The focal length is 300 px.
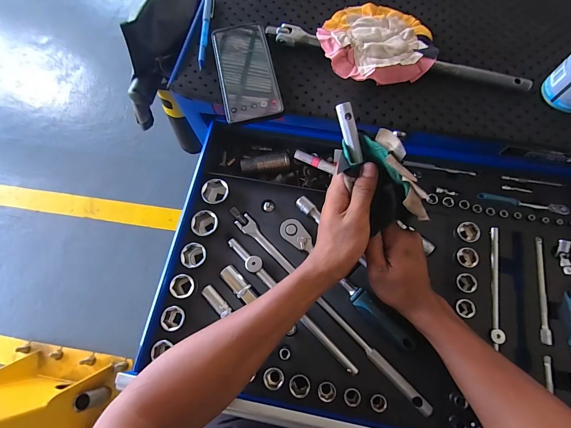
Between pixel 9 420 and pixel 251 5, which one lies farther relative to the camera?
pixel 9 420

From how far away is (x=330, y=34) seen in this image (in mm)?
408

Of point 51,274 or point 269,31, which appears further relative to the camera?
point 51,274

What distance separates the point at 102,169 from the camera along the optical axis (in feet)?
5.057

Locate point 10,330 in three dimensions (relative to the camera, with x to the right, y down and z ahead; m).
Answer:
(-1.128, 0.481, 1.264)

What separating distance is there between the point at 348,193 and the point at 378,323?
0.593 feet

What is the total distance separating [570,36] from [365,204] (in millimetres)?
380

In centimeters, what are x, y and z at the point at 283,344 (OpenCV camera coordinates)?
(-0.2, 16.9, 38.1)

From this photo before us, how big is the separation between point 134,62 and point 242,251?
0.328 metres

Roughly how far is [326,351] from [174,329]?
20.0 centimetres

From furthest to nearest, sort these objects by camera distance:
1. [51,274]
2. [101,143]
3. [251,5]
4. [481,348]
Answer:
[101,143] → [51,274] → [251,5] → [481,348]

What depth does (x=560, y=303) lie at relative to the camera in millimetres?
377

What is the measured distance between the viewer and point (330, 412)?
341 millimetres

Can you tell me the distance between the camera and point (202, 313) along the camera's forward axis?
41.5 cm

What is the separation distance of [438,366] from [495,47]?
0.442m

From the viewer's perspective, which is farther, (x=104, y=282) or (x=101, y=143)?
(x=101, y=143)

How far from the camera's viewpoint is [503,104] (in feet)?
1.228

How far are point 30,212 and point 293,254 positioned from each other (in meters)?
1.574

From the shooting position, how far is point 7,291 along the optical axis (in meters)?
1.311

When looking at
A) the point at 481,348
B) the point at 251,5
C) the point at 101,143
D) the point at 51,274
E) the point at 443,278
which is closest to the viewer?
the point at 481,348

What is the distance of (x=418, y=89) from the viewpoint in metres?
0.391

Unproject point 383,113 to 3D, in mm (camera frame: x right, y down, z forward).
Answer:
(131, -133, 391)

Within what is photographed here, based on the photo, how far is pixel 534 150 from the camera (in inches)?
14.65
